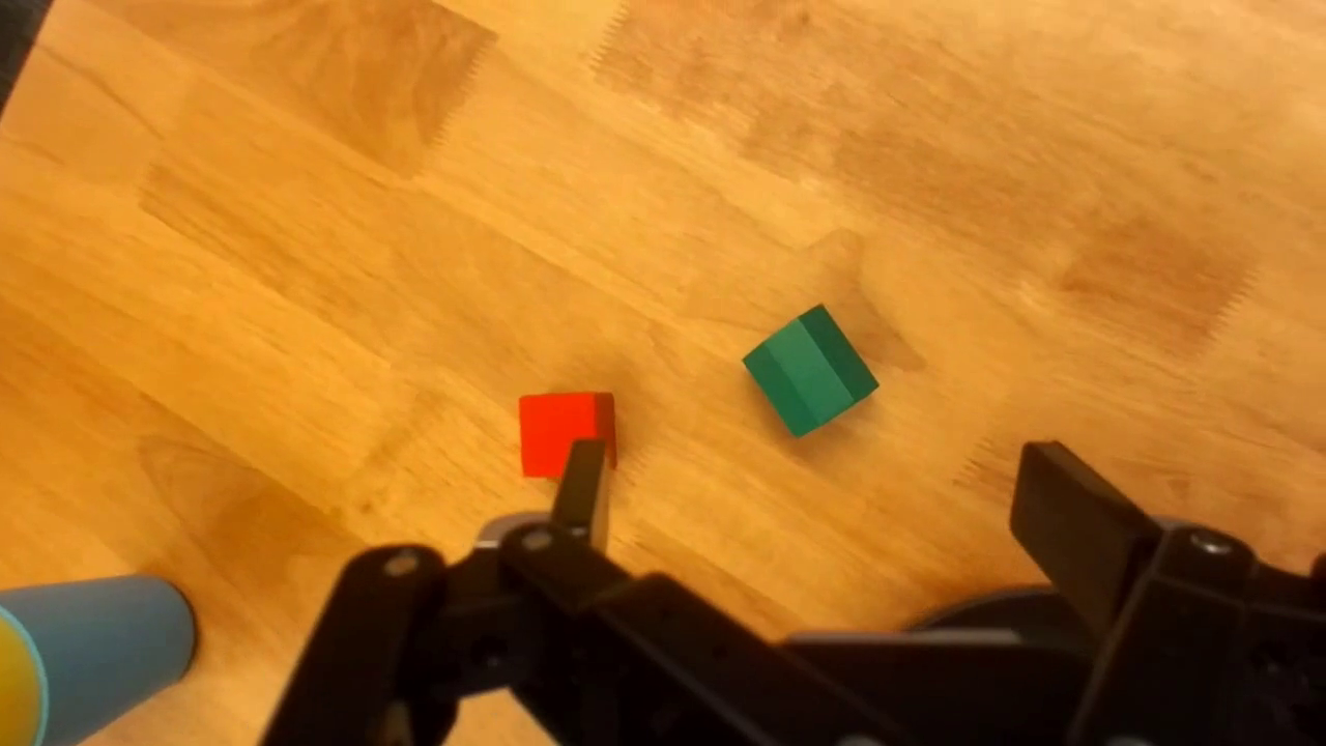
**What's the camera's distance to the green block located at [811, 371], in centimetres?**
about 27.7 centimetres

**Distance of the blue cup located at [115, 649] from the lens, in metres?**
about 0.320 metres

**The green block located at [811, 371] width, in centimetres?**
about 3.7 centimetres

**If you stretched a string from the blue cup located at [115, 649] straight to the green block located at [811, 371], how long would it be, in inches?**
about 12.2 inches

